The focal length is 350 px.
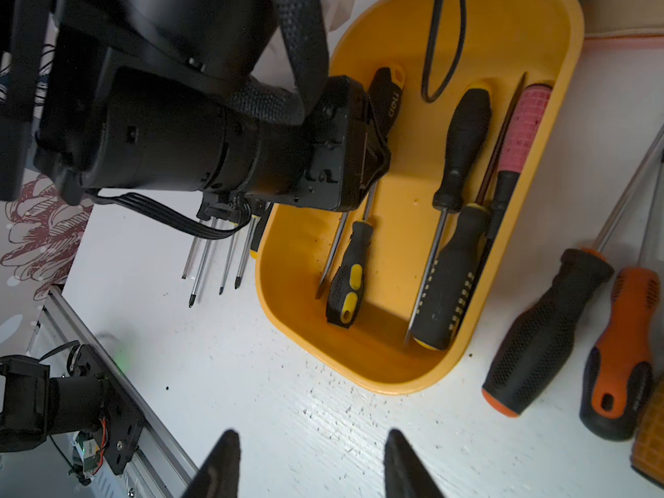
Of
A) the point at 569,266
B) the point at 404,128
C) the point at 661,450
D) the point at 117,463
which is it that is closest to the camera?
the point at 661,450

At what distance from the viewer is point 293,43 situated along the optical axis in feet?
0.341

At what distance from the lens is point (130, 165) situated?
0.110m

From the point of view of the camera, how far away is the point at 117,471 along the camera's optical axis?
1.272ft

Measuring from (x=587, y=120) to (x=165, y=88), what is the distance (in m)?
0.252

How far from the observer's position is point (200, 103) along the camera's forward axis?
0.396 ft

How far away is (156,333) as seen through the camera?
41.9cm

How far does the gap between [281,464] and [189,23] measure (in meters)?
0.306

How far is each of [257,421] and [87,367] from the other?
12.28 inches

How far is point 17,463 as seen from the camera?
536 millimetres

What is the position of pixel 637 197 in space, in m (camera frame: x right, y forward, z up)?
(0.175, 0.215, 0.028)

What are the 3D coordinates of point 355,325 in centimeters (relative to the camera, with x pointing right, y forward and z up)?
(1.7, 27.7, -5.6)

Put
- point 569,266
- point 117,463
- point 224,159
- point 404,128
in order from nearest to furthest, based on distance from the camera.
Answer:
1. point 224,159
2. point 569,266
3. point 404,128
4. point 117,463

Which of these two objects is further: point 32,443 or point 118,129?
point 32,443

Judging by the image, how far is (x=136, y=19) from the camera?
0.291ft

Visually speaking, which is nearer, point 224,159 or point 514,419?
point 224,159

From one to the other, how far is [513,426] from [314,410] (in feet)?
0.473

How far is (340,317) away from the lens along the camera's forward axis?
0.266m

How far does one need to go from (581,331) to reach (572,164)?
97 mm

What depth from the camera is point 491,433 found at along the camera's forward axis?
225mm

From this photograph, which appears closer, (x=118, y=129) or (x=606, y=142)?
(x=118, y=129)

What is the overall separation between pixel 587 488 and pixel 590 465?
12 millimetres

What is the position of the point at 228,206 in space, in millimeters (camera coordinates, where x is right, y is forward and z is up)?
(-54, 176, 21)
